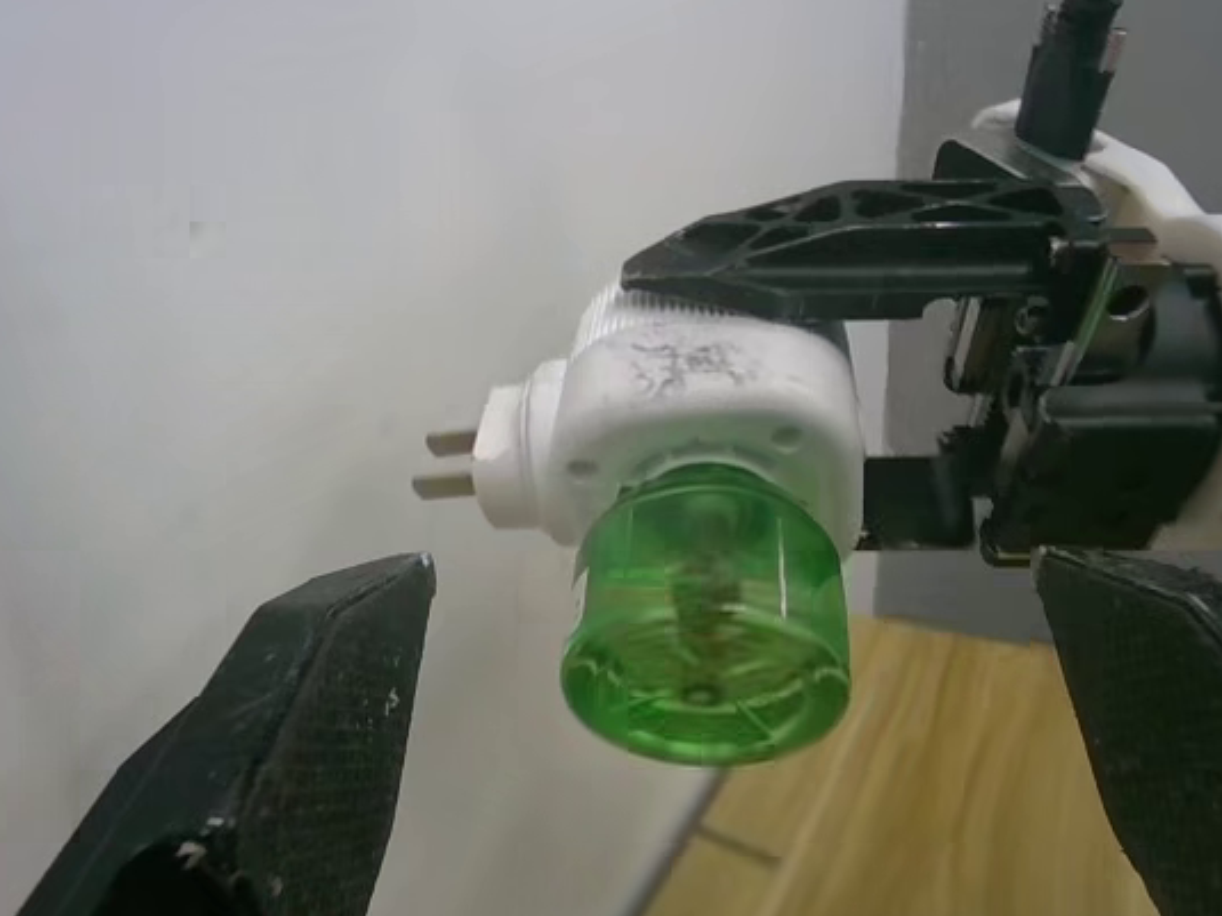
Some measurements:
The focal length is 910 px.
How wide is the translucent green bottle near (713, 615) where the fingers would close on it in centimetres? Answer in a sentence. The physical width of the translucent green bottle near (713, 615) comes out to 3.3 cm.
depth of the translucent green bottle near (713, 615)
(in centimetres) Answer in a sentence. The distance between the lens and the translucent green bottle near (713, 615) is 10.6 cm.
